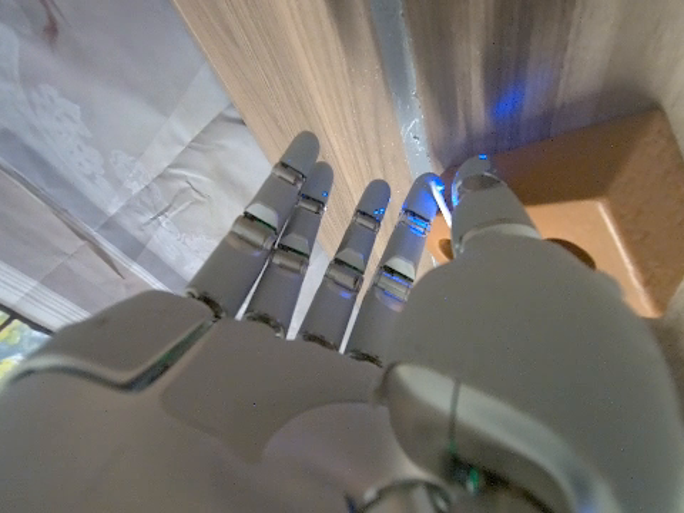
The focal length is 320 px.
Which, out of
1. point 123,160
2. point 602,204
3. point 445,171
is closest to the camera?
point 602,204

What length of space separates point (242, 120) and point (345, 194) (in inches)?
6.63

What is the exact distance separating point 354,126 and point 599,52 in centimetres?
14.6

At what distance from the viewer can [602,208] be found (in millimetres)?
98

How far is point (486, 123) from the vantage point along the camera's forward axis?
15.3 centimetres

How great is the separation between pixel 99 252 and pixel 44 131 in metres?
0.11

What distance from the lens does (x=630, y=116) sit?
0.11 m

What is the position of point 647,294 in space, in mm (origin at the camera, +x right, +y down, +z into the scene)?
(101, 12, 108)

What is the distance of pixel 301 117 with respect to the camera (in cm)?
27.5

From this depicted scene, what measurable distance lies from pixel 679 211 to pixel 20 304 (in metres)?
0.46

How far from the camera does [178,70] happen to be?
31.9 centimetres

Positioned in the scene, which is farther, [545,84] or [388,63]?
[388,63]

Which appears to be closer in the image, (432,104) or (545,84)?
(545,84)

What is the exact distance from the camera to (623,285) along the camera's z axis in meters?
0.11

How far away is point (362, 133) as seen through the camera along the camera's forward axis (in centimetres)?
22.7

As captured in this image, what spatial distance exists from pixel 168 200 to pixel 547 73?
0.36m

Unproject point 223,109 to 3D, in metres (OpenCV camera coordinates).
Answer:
(-0.137, -0.156, 0.366)

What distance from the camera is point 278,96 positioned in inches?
10.82

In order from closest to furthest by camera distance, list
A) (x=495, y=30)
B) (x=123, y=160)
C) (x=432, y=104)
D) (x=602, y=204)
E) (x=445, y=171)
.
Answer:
(x=602, y=204), (x=495, y=30), (x=432, y=104), (x=445, y=171), (x=123, y=160)

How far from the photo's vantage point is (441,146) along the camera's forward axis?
0.599ft

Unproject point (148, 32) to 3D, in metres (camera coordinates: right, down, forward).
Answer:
(-0.176, -0.189, 0.290)

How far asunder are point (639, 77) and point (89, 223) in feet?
1.30

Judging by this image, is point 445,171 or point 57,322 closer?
point 445,171
